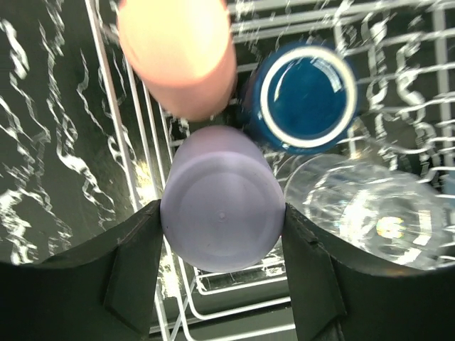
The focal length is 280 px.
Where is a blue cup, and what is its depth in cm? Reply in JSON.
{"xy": [299, 97], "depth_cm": 20.1}
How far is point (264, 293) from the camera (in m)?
0.328
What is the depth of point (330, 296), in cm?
8.0
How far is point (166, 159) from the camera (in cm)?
30.5
